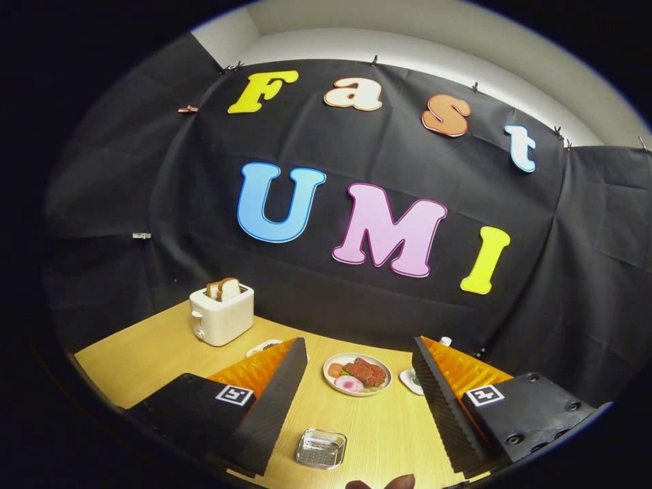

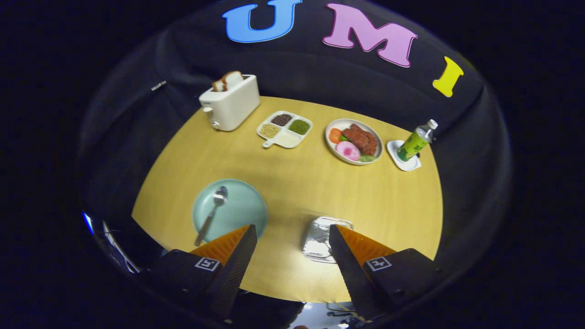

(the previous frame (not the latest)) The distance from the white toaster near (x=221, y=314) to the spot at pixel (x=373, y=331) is twenty-one inches.
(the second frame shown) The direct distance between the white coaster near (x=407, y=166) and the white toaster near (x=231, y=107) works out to twenty-four inches.
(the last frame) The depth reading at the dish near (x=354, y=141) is seventeen inches.
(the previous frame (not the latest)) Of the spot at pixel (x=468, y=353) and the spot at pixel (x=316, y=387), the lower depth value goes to the spot at pixel (x=316, y=387).
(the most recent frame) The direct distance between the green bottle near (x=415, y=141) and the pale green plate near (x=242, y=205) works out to twenty-one inches.
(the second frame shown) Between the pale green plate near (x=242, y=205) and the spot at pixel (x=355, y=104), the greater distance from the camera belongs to the spot at pixel (x=355, y=104).
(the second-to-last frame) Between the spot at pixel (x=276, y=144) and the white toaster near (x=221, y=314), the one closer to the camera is the white toaster near (x=221, y=314).
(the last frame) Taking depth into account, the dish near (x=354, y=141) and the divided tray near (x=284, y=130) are nine inches apart.
